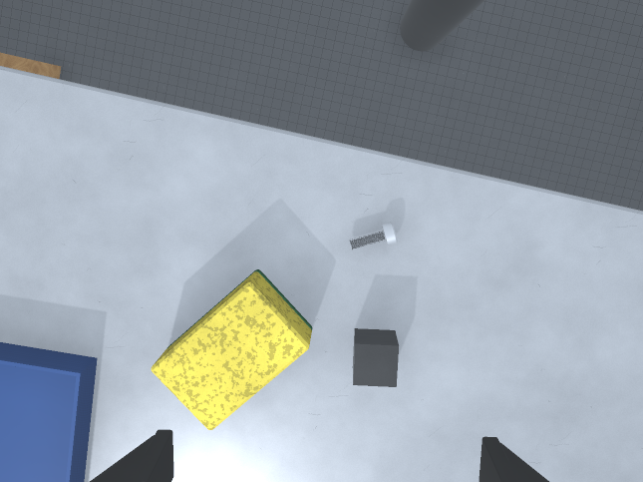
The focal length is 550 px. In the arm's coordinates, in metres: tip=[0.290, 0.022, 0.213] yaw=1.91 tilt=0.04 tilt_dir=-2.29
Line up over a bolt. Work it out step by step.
Bolt: at (376, 238)
Going straight down, the gripper lands at: (338, 271)
Offset right in the image ≈ 0.026 m
Offset up in the image ≈ 0.027 m
Image right, in the arm's axes = (cos(yaw), sin(yaw)) = (cos(1.91), sin(1.91)) = (-0.333, 0.943)
Image up, in the arm's axes = (-sin(yaw), cos(yaw)) = (-0.943, -0.333)
Move = offset right × image right + offset up × image up = 0.026 × (-0.333, 0.943) + 0.027 × (-0.943, -0.333) = (-0.034, 0.016) m
Target = tip + move = (0.290, 0.022) + (-0.034, 0.016) = (0.256, 0.038) m
Length of the move = √((-0.034)² + 0.016²) = 0.038 m
Lined up before moving (within 0.02 m)? 0.038 ≥ 0.02, so no
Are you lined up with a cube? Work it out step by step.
Cube: at (375, 357)
Going straight down, the gripper lands at: (338, 271)
Offset right in the image ≈ 0.027 m
Offset up in the image ≈ -0.052 m
Image right, in the arm's axes = (cos(yaw), sin(yaw)) = (cos(1.91), sin(1.91)) = (-0.333, 0.943)
Image up, in the arm's axes = (-sin(yaw), cos(yaw)) = (-0.943, -0.333)
Move = offset right × image right + offset up × image up = 0.027 × (-0.333, 0.943) + (-0.052) × (-0.943, -0.333) = (0.040, 0.043) m
Target = tip + move = (0.290, 0.022) + (0.040, 0.043) = (0.330, 0.065) m
Length of the move = √(0.040² + 0.043²) = 0.059 m
Lined up (within 0.02 m)? 0.059 ≥ 0.02, so no
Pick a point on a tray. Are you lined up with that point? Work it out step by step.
Tray: at (32, 413)
Going straight down, the gripper lands at: (338, 271)
Offset right in the image ≈ -0.225 m
Offset up in the image ≈ -0.116 m
Image right, in the arm's axes = (cos(yaw), sin(yaw)) = (cos(1.91), sin(1.91)) = (-0.333, 0.943)
Image up, in the arm's axes = (-sin(yaw), cos(yaw)) = (-0.943, -0.333)
Move = offset right × image right + offset up × image up = -0.225 × (-0.333, 0.943) + (-0.116) × (-0.943, -0.333) = (0.184, -0.174) m
Target = tip + move = (0.290, 0.022) + (0.184, -0.174) = (0.474, -0.152) m
Length of the move = √(0.184² + (-0.174)²) = 0.253 m
Lined up (within 0.02 m)? 0.253 ≥ 0.02, so no
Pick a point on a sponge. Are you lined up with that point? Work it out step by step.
Sponge: at (233, 350)
Going straight down, the gripper lands at: (338, 271)
Offset right in the image ≈ -0.067 m
Offset up in the image ≈ -0.046 m
Image right, in the arm's axes = (cos(yaw), sin(yaw)) = (cos(1.91), sin(1.91)) = (-0.333, 0.943)
Image up, in the arm's axes = (-sin(yaw), cos(yaw)) = (-0.943, -0.333)
Move = offset right × image right + offset up × image up = -0.067 × (-0.333, 0.943) + (-0.046) × (-0.943, -0.333) = (0.066, -0.048) m
Target = tip + move = (0.290, 0.022) + (0.066, -0.048) = (0.356, -0.026) m
Length of the move = √(0.066² + (-0.048)²) = 0.082 m
Lined up (within 0.02 m)? 0.082 ≥ 0.02, so no
